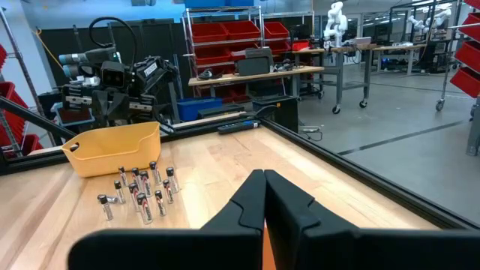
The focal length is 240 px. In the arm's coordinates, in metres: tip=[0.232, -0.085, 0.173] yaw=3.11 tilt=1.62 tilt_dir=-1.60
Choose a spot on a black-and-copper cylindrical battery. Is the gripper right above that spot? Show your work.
Black-and-copper cylindrical battery: at (159, 198)
Going straight down, the gripper lands: below the picture
Offset right in the picture ≈ -0.157 m
Offset up in the picture ≈ 0.233 m
Picture right, in the arm's axes = (cos(yaw), sin(yaw)) = (cos(3.11), sin(3.11)) = (-1.000, 0.032)
Picture up, in the arm's axes = (-sin(yaw), cos(yaw)) = (-0.032, -1.000)
Move = offset right × picture right + offset up × picture up = -0.157 × (-1.000, 0.032) + 0.233 × (-0.032, -1.000) = (0.150, -0.238) m
Target = tip + move = (0.232, -0.085) + (0.150, -0.238) = (0.382, -0.323) m
Length of the move = √(0.150² + (-0.238)²) = 0.281 m
Lined up (within 0.02 m)? 0.281 ≥ 0.02, so no
